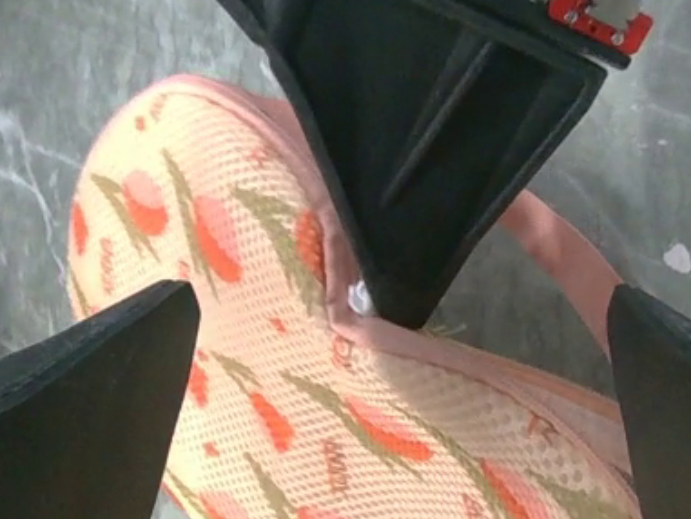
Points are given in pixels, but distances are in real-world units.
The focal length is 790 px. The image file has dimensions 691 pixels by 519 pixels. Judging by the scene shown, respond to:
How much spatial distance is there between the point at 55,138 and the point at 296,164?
259 millimetres

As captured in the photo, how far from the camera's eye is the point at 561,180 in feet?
0.957

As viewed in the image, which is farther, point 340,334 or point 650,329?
point 340,334

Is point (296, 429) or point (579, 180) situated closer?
point (296, 429)

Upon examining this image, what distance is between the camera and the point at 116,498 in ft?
0.395

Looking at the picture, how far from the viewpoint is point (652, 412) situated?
11.8cm

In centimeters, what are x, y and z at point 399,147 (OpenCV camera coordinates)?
(1.2, -2.4, 16.6)

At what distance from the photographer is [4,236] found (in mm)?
436

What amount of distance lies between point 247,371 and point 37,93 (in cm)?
27.4

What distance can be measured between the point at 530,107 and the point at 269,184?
0.274 feet

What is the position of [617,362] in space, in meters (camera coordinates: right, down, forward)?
(0.051, 0.019, 0.142)

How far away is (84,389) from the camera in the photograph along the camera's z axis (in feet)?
0.355

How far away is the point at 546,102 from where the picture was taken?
0.154 metres

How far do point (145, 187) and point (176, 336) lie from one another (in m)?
0.127

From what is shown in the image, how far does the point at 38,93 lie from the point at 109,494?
371 mm

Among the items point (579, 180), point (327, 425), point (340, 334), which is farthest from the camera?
point (579, 180)

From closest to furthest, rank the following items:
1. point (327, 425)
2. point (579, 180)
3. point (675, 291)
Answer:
point (327, 425)
point (675, 291)
point (579, 180)

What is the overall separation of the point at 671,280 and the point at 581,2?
0.535ft

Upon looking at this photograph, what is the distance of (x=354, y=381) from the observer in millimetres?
206

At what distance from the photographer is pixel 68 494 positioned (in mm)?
105

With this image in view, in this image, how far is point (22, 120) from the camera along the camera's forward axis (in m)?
0.444

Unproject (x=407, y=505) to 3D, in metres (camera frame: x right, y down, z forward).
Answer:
(0.017, 0.066, 0.214)
